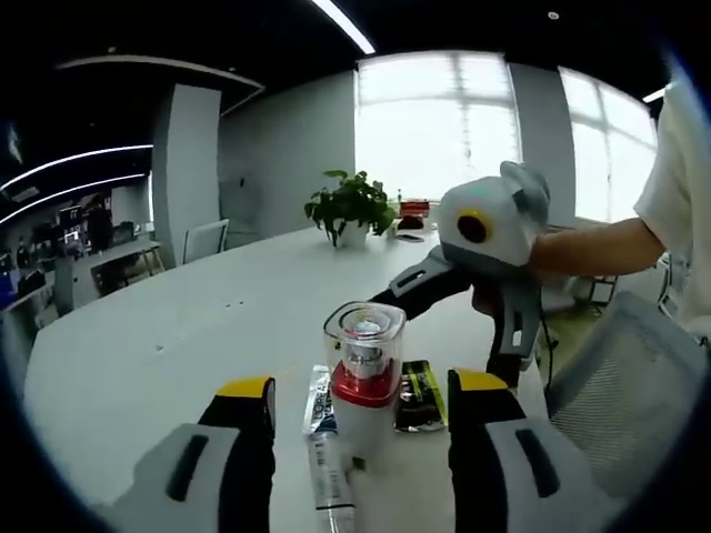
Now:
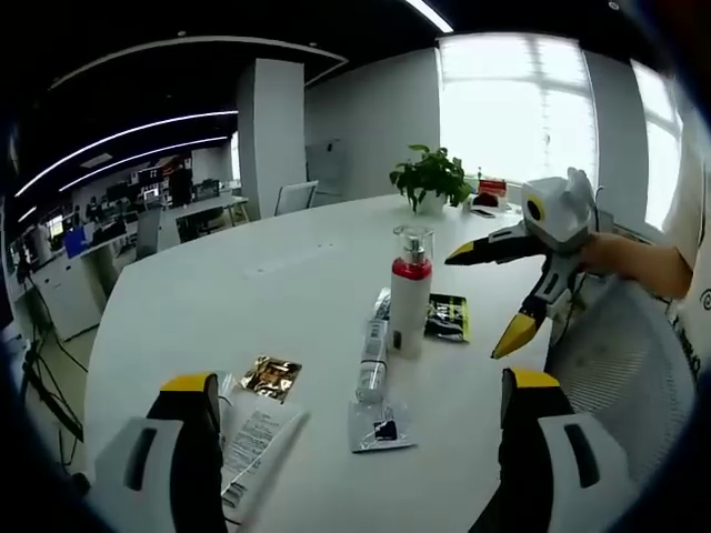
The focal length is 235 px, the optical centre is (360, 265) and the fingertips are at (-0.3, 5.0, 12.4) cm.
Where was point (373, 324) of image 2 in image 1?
[316, 443]
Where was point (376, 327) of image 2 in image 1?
[320, 447]
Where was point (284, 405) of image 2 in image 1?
out of view
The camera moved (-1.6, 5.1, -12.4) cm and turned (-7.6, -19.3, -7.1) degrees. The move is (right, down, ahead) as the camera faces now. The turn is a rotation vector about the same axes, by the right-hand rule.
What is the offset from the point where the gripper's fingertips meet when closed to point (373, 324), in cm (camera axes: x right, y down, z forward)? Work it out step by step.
In image 1: (316, 443)
Lens distortion: too large to triangulate
Estimated depth ≈ 31.1 cm
Right of the camera ≈ 1.7 cm
Down from the camera ≈ 8.1 cm
Offset = (right, down, depth) - fingertips = (1.7, 8.1, 31.1) - (-0.3, 5.0, 12.4) = (2.0, 3.1, 18.7) cm
Between the fingers? no
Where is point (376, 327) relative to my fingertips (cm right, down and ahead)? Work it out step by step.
In image 1: (320, 447)
Lens distortion: too large to triangulate
Estimated depth ≈ 30.5 cm
Right of the camera ≈ 2.0 cm
Down from the camera ≈ 8.2 cm
Offset = (right, down, depth) - fingertips = (2.0, 8.2, 30.5) - (-0.3, 5.0, 12.4) = (2.3, 3.2, 18.1) cm
Between the fingers? no
